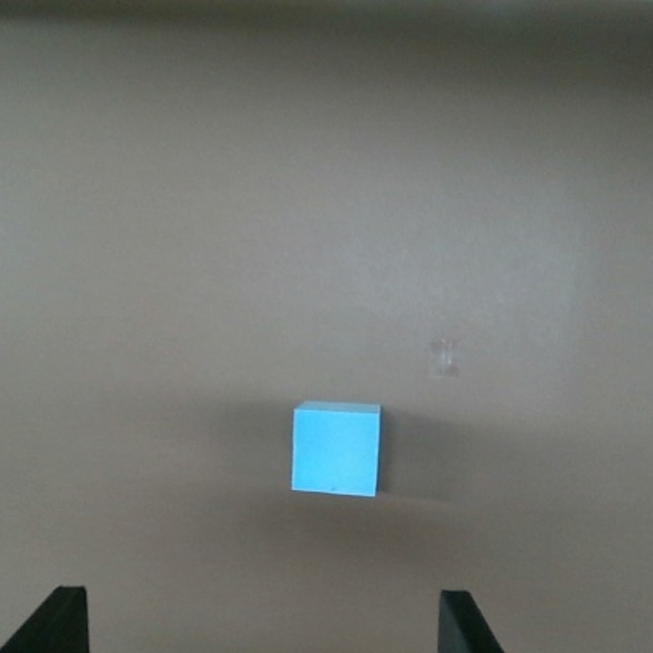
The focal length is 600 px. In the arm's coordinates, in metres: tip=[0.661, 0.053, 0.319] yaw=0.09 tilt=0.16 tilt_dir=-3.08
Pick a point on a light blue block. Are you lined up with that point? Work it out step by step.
Light blue block: pixel (337, 434)
Going straight down, the gripper lands at: (350, 425)
Error right in the picture ≈ -0.010 m
Error up in the picture ≈ -0.006 m
Picture right, in the arm's axes = (cos(yaw), sin(yaw)) = (cos(0.09), sin(0.09)) = (0.996, 0.090)
Picture up, in the arm's axes = (-sin(yaw), cos(yaw)) = (-0.090, 0.996)
Move = error right × picture right + error up × picture up = -0.010 × (0.996, 0.090) + (-0.006) × (-0.090, 0.996) = (-0.009, -0.007) m
Target = tip + move = (0.661, 0.053) + (-0.009, -0.007) = (0.652, 0.046) m
Distance to move = √((-0.009)² + (-0.007)²) = 0.011 m
Lined up (within 0.02 m)? 0.011 < 0.02, so yes
